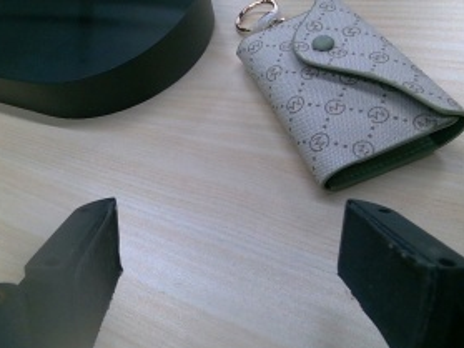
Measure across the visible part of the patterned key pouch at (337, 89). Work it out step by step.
True span ~ 5.9 cm
Endpoints: (283, 123), (398, 52)
Apparent span = sqrt((398 - 283)**2 + (123 - 52)**2) = 135 px
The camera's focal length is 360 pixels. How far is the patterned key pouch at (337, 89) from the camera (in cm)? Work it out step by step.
Distance = focal length * true span / apparent span = 360 * 5.9 / 135 = 15.7 cm
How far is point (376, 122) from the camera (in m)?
0.149
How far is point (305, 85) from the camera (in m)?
0.167
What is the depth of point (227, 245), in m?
0.157
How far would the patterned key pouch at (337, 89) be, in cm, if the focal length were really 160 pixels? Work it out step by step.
Distance = focal length * true span / apparent span = 160 * 5.9 / 135 = 7.0 cm
